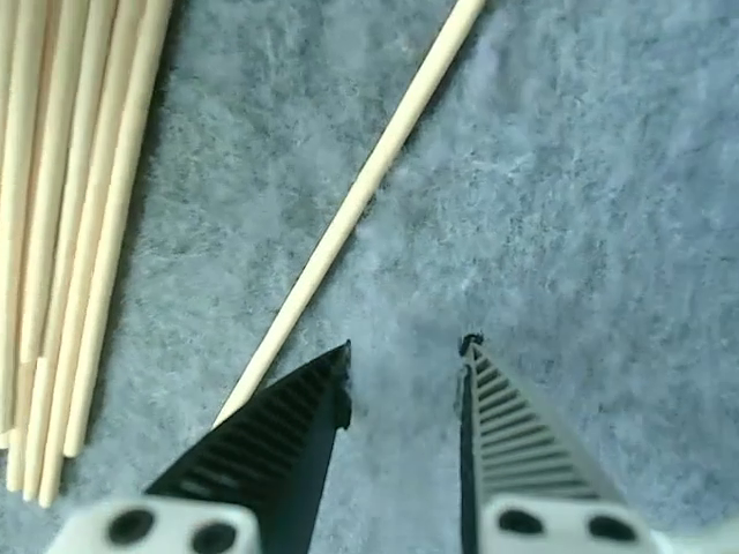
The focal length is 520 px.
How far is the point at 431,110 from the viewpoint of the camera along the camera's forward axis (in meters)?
0.12

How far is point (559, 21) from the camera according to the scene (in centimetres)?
11.5

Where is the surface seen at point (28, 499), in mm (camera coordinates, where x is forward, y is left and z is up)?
(183, 120, -79)

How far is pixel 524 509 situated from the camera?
75mm

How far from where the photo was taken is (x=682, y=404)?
14.6cm

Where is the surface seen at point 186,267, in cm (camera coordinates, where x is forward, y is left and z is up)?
(14.6, 5.1, 0.3)

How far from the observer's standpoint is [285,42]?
0.400 ft

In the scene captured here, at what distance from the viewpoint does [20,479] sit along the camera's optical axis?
0.18 metres

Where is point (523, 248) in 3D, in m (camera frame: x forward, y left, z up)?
(0.134, -0.040, 0.007)

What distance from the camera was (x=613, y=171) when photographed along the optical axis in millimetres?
126

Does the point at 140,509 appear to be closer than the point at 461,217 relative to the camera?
Yes

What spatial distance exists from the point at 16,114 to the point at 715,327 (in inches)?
7.35

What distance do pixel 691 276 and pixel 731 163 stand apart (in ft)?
0.10

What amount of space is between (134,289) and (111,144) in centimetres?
4.2

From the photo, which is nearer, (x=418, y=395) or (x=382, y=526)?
(x=418, y=395)

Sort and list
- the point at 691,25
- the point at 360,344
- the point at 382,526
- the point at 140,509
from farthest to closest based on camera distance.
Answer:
the point at 382,526 → the point at 360,344 → the point at 691,25 → the point at 140,509

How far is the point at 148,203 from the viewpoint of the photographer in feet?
0.46

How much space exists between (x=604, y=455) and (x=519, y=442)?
0.258 ft

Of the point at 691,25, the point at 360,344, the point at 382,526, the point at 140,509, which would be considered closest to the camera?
the point at 140,509

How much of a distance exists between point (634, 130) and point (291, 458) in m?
0.10

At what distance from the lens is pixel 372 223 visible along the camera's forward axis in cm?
13.5

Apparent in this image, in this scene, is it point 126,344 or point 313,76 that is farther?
point 126,344

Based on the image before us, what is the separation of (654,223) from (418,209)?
0.06 metres
